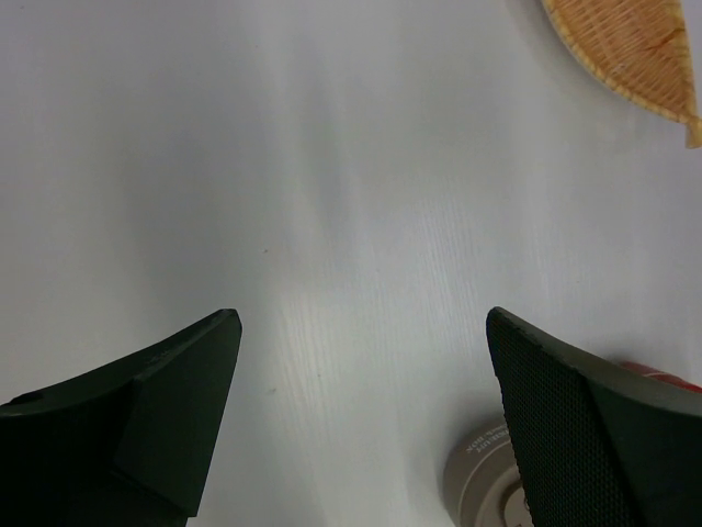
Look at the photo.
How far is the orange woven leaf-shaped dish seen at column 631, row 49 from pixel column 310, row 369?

~36.7 cm

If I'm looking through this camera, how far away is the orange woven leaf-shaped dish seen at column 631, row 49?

~34.8 cm

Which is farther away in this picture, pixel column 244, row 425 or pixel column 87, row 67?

Pixel column 244, row 425

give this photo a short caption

gripper over a mostly empty white table

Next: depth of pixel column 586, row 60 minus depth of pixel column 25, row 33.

~5.4 cm

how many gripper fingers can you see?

two

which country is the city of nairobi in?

kenya

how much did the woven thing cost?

can't tell from the photo

